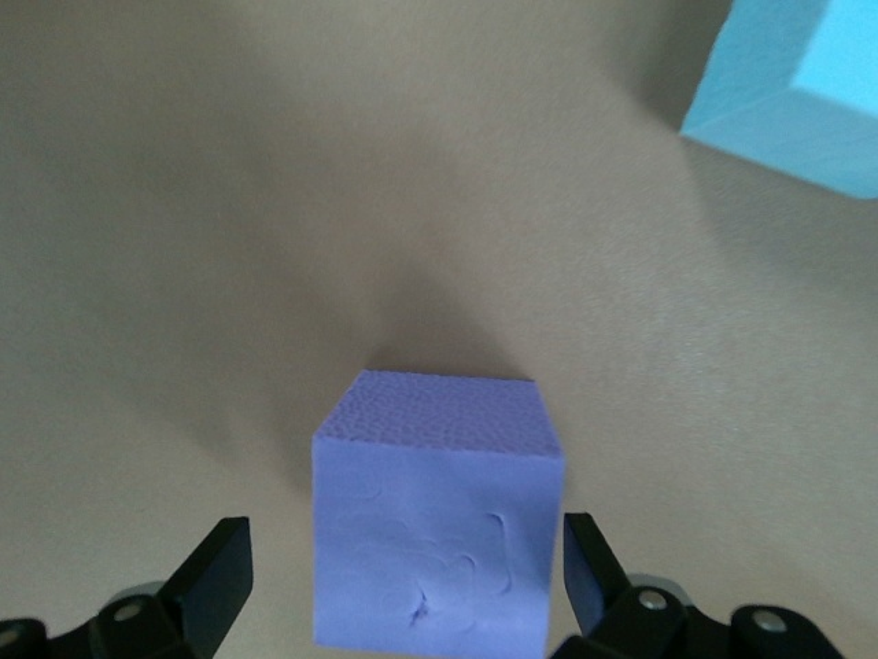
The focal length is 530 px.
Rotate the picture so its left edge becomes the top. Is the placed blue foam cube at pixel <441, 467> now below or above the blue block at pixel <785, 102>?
above
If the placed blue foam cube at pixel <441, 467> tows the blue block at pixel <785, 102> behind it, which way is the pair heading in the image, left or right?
left
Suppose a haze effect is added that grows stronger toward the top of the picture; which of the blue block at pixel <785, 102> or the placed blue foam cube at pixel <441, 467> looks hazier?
the blue block
